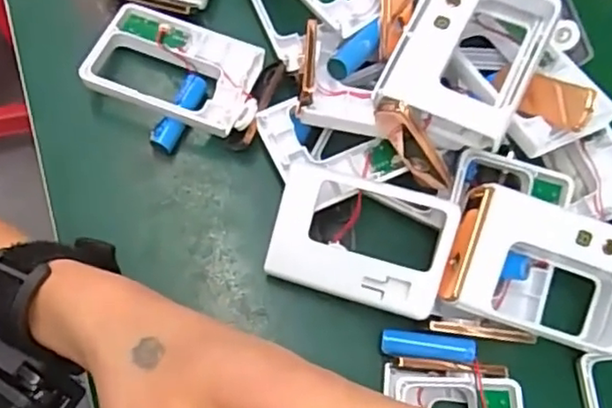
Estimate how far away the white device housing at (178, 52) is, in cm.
38.9
